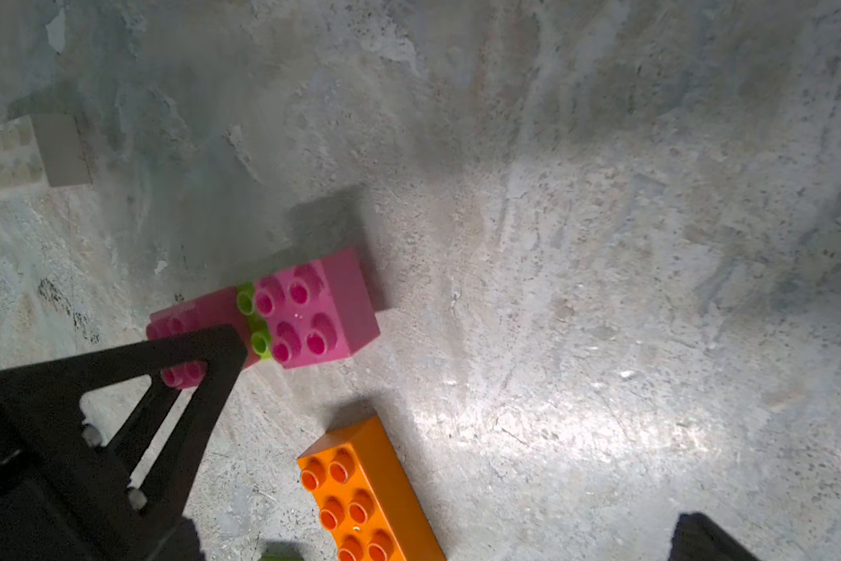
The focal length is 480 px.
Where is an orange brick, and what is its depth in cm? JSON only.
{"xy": [375, 521], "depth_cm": 18.1}
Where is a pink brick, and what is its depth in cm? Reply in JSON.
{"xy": [314, 306], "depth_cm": 16.3}
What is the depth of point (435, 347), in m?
0.175
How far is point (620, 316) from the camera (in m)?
0.145
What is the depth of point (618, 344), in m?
0.147
